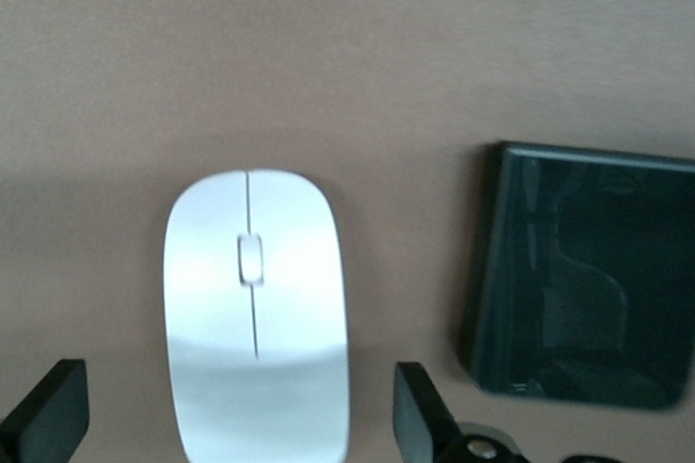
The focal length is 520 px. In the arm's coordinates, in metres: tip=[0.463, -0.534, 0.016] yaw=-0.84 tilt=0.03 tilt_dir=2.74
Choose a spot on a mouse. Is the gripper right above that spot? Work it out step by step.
Mouse: pixel (257, 328)
Going straight down, the gripper lands at: (241, 398)
Error right in the picture ~ 0.006 m
Error up in the picture ~ 0.024 m
Picture right, in the arm's axes = (cos(yaw), sin(yaw)) = (cos(-0.84), sin(-0.84)) = (0.667, -0.745)
Picture up, in the arm's axes = (-sin(yaw), cos(yaw)) = (0.745, 0.667)
Move = error right * picture right + error up * picture up = 0.006 * (0.667, -0.745) + 0.024 * (0.745, 0.667) = (0.022, 0.012) m
Target = tip + move = (0.463, -0.534) + (0.022, 0.012) = (0.485, -0.522) m
Distance to move = sqrt(0.022**2 + 0.012**2) = 0.025 m
Lined up (within 0.02 m)? 0.025 >= 0.02, so no
